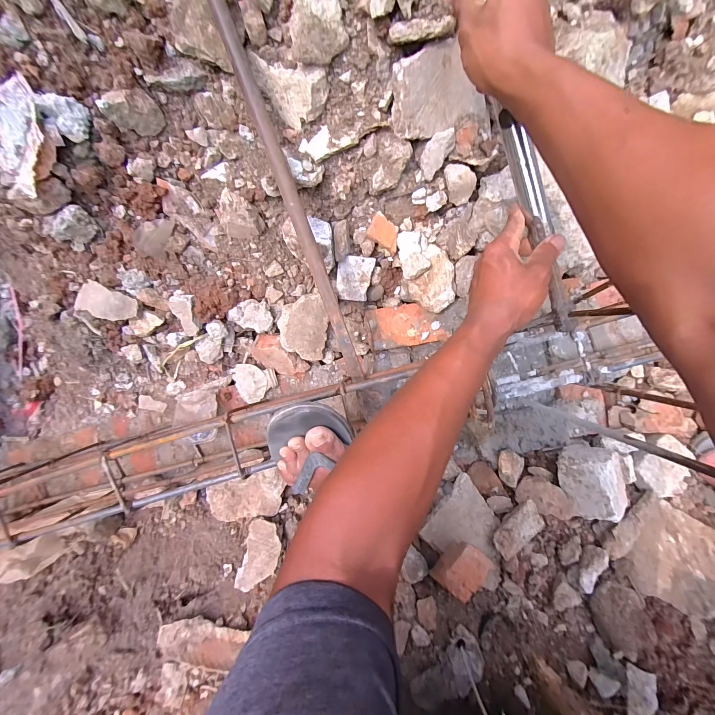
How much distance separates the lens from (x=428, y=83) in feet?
1.488

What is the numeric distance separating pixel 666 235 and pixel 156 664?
0.758m

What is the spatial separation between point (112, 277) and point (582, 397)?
82.2 cm

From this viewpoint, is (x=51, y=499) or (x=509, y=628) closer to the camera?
(x=509, y=628)

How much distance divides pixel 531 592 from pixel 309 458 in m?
0.467

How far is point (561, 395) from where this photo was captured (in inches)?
23.77

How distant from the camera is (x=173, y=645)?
0.483m

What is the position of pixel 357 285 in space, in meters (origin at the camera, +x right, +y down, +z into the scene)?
(0.000, -0.123, 0.559)

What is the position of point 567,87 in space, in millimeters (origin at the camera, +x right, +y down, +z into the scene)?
(151, -193, 234)

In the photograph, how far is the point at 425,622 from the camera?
50.9 centimetres

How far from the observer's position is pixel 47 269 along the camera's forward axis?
0.496m

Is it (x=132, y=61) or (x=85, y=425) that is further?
(x=85, y=425)

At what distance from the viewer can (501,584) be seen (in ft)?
1.784

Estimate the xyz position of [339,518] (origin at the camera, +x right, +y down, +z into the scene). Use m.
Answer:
(-0.012, 0.105, 0.212)

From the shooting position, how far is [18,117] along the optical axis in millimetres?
407

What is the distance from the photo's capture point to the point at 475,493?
54.8cm

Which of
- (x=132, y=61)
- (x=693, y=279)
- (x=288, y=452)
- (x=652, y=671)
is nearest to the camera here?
(x=693, y=279)

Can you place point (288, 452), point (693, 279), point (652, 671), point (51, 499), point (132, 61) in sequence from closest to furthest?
point (693, 279), point (288, 452), point (132, 61), point (652, 671), point (51, 499)

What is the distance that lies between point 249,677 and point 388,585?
9.1 centimetres

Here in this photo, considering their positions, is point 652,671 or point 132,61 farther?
point 652,671

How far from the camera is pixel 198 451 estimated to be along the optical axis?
1.969ft

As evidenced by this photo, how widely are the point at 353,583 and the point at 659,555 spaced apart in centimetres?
64.7

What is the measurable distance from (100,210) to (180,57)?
23.6cm
